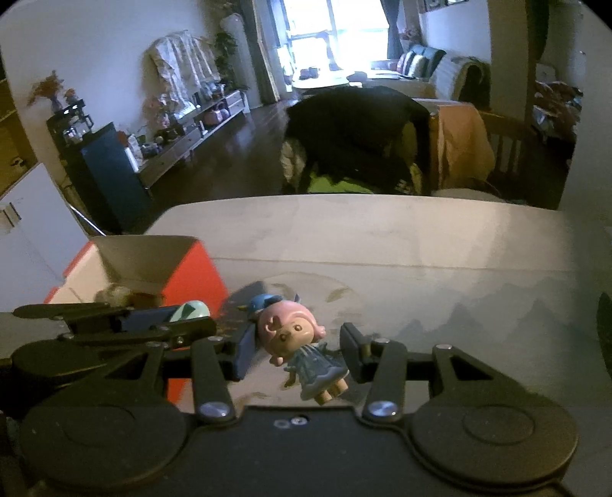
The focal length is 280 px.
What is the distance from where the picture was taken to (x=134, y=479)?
0.031 meters

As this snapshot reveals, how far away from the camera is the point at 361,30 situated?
334.9 centimetres

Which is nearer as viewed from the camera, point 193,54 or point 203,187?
point 203,187

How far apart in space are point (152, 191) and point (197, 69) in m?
1.841

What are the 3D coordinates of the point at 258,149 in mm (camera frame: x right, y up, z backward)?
(-462, 1218, -2926)

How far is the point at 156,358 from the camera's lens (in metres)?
0.077

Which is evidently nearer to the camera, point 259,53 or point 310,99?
point 310,99

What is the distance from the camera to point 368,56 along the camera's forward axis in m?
3.649

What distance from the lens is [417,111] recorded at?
0.856 meters

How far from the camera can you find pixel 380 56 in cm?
359.1

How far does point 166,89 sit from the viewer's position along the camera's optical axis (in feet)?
8.503

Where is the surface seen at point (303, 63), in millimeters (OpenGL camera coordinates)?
(40, 3371, -4020)

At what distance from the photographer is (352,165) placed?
3.226 feet

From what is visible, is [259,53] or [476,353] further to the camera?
[259,53]

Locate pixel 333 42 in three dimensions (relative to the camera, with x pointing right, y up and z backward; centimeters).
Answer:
(52.1, 346.5, -351.0)

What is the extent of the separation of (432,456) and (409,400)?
268 millimetres

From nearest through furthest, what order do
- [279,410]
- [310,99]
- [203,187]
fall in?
[279,410] → [310,99] → [203,187]

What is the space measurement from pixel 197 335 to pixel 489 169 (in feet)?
3.642

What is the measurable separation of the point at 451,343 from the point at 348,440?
310mm

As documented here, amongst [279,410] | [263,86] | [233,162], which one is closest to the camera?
[279,410]

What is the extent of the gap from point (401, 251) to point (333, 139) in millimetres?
728

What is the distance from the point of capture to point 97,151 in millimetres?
1690

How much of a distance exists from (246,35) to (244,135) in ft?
6.615
